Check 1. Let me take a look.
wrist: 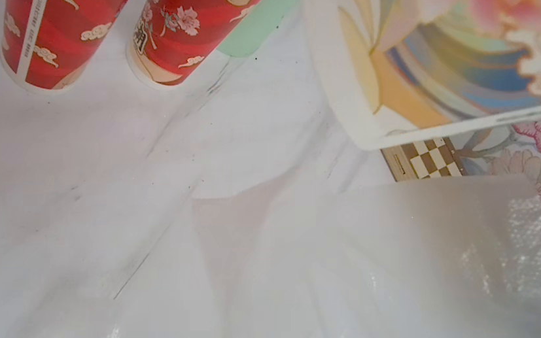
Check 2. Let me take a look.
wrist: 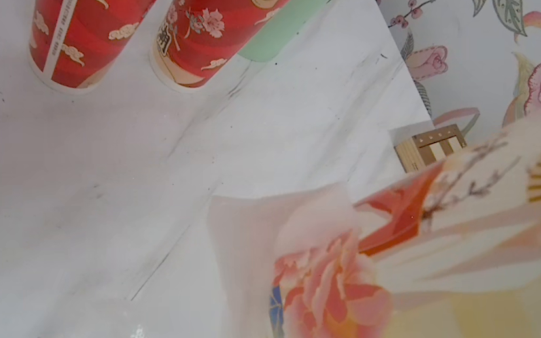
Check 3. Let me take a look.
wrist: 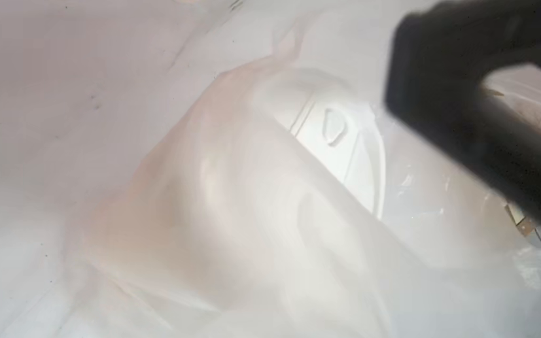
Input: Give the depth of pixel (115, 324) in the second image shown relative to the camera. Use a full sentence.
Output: In camera coordinates, pixel (115, 324) in the second image shown has a depth of 28.8 cm.
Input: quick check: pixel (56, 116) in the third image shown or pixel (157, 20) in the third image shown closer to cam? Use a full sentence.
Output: For pixel (56, 116) in the third image shown versus pixel (157, 20) in the third image shown, closer to the camera is pixel (56, 116) in the third image shown.
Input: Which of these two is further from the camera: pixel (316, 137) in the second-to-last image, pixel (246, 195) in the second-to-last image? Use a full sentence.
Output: When pixel (316, 137) in the second-to-last image and pixel (246, 195) in the second-to-last image are compared by camera distance, the farther is pixel (316, 137) in the second-to-last image.
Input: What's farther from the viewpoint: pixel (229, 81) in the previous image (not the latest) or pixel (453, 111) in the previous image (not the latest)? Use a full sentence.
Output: Between pixel (229, 81) in the previous image (not the latest) and pixel (453, 111) in the previous image (not the latest), the object deeper in the scene is pixel (453, 111) in the previous image (not the latest).
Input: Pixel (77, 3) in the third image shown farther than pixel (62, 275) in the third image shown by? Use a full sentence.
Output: The range offset of pixel (77, 3) in the third image shown beyond pixel (62, 275) in the third image shown is 6.3 cm.
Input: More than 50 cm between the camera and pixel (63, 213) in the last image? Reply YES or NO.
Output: NO
